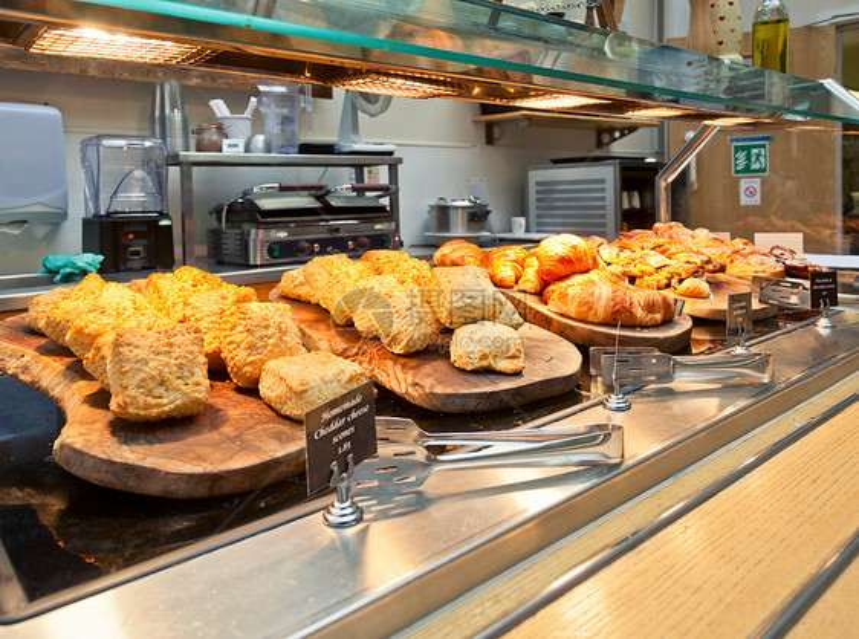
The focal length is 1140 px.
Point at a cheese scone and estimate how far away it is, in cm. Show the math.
Position in the image: (307, 381)
Edges: (260, 392), (363, 370)
Apparent size = sqrt((363 - 260)**2 + (392 - 370)**2) = 105 px
Real size ~ 9.2 cm
Distance = focal length * real size / apparent size = 1140 * 9.2 / 105 = 99.9 cm
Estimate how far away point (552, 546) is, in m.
0.91
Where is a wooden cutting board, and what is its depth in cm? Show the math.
Position in the image: (440, 372)
Edges: (269, 298), (572, 387)
Apparent size = sqrt((572 - 269)**2 + (387 - 298)**2) = 316 px
Real size ~ 32.4 cm
Distance = focal length * real size / apparent size = 1140 * 32.4 / 316 = 116.9 cm
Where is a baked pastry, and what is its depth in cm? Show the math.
Position in the image: (609, 300)
Edges: (544, 291), (673, 309)
Apparent size = sqrt((673 - 544)**2 + (309 - 291)**2) = 130 px
Real size ~ 16.3 cm
Distance = focal length * real size / apparent size = 1140 * 16.3 / 130 = 142.9 cm
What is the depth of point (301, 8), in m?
0.93
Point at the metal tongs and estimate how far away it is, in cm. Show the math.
Position in the image: (485, 448)
Edges: (359, 463), (622, 442)
Apparent size = sqrt((622 - 359)**2 + (463 - 442)**2) = 264 px
Real size ~ 22.3 cm
Distance = focal length * real size / apparent size = 1140 * 22.3 / 264 = 96.3 cm
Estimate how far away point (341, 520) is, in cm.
87.3
